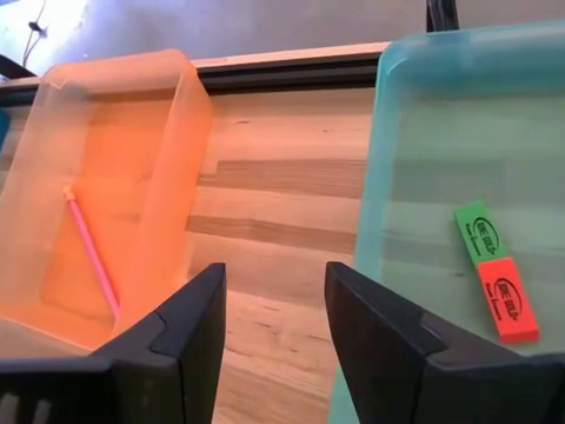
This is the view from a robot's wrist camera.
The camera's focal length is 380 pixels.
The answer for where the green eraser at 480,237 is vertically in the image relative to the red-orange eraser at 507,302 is up.
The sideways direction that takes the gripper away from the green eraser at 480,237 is left.
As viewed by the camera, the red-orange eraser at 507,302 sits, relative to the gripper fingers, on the right.
